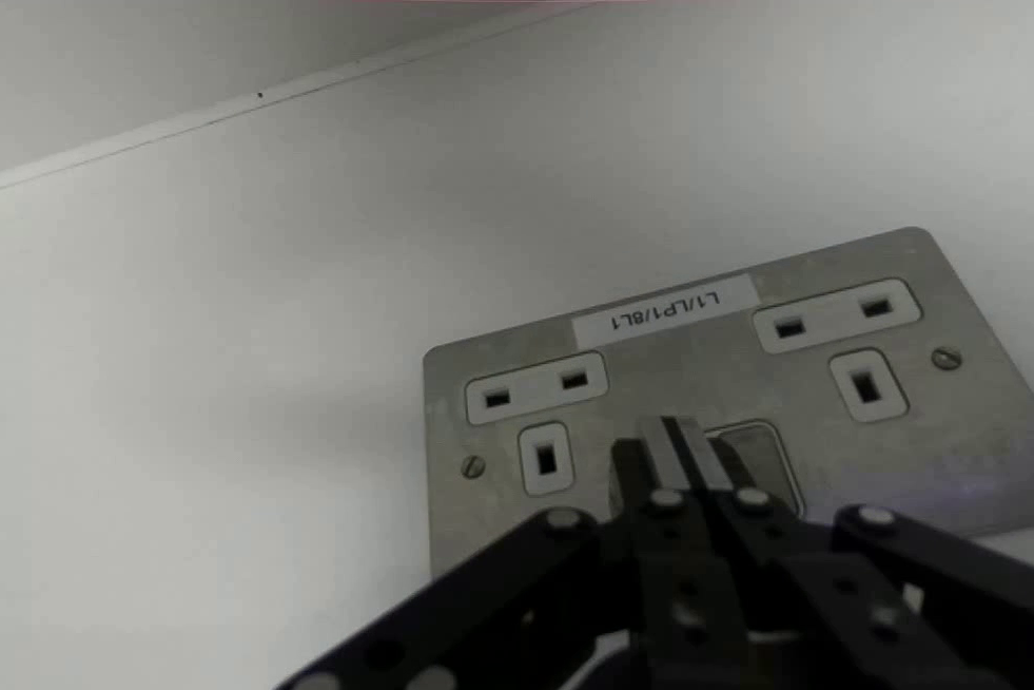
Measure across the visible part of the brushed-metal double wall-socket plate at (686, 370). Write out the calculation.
True span ≈ 14.8 cm
Opposite edges: (425, 418), (1023, 377)
Span in pixels = √((1023 - 425)² + (418 - 377)²) = 599 px
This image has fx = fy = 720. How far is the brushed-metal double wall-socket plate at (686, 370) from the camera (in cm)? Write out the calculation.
Depth = focal length × true span / span in pixels = 720 × 14.8 / 599 = 17.8 cm
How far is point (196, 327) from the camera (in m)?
0.249
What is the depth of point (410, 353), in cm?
21.9
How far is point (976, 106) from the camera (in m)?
0.217
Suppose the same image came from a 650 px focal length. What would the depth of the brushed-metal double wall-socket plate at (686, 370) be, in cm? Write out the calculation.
Depth = focal length × true span / span in pixels = 650 × 14.8 / 599 = 16.1 cm
